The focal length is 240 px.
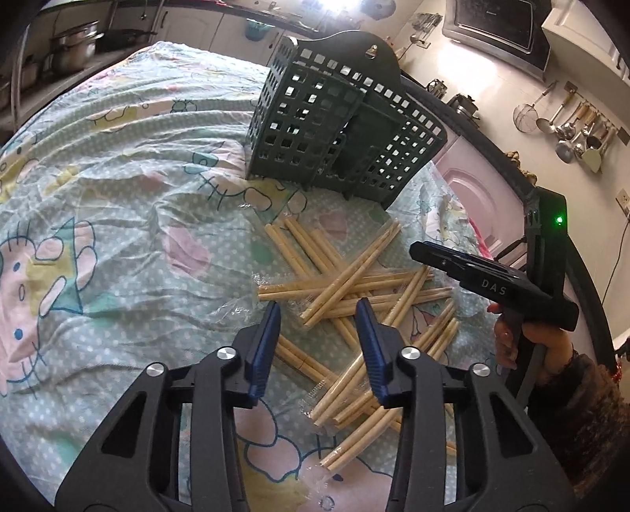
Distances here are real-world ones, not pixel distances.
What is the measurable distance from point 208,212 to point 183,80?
0.963 feet

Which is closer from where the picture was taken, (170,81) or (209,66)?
(170,81)

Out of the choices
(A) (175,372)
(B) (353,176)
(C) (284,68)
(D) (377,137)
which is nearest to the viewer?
(A) (175,372)

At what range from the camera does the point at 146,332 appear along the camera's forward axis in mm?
94

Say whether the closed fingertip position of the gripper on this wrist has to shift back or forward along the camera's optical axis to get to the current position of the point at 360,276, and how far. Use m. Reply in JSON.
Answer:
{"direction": "forward", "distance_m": 0.040}

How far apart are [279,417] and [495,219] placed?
0.632 meters

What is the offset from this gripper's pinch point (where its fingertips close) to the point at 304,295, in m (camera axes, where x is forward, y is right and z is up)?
(0.015, -0.006, 0.008)

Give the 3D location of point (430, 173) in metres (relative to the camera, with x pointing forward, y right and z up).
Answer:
(0.483, 0.260, 0.176)

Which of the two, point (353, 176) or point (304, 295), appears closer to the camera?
point (304, 295)

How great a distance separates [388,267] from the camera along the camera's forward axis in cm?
21.2

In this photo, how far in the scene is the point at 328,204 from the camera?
0.736 feet

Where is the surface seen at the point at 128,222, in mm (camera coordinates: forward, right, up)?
(119, -116, 18)

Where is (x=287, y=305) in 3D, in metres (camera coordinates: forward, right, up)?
(0.142, -0.016, -0.032)

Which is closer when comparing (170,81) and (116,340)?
(116,340)

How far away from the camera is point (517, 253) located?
1.391 ft

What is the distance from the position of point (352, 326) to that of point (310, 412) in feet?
0.206

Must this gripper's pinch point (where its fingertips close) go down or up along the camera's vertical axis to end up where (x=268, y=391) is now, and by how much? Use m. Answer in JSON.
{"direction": "down", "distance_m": 0.036}

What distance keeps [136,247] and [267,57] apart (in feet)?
5.401

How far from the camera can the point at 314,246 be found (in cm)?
18.1

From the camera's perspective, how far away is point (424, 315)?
197 millimetres

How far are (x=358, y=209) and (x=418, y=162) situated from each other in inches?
3.33

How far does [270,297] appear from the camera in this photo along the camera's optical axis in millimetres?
133

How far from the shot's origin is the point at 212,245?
0.463 ft

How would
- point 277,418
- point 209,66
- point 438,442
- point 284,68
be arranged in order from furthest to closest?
point 209,66, point 284,68, point 277,418, point 438,442

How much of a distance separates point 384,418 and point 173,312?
129 millimetres

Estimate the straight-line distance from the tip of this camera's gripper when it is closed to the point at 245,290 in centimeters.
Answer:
4.2

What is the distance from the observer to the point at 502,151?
86.1 cm
